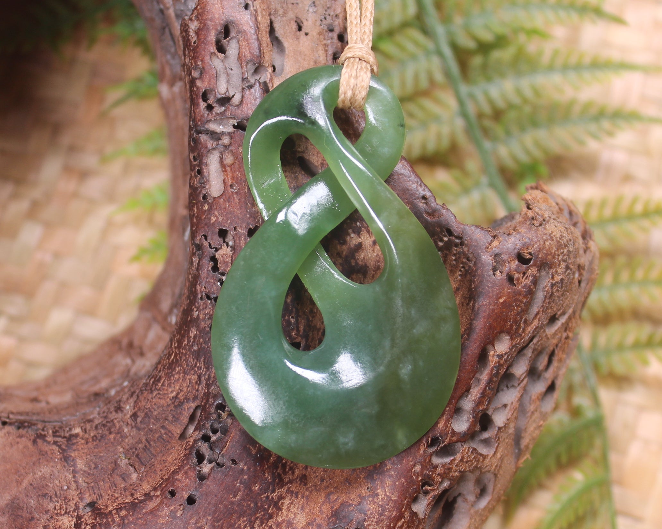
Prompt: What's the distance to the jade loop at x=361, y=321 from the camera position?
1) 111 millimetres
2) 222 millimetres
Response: 1

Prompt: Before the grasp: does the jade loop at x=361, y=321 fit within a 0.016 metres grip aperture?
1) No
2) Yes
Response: 1

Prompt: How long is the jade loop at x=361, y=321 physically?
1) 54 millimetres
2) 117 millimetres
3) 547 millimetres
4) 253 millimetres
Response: 1

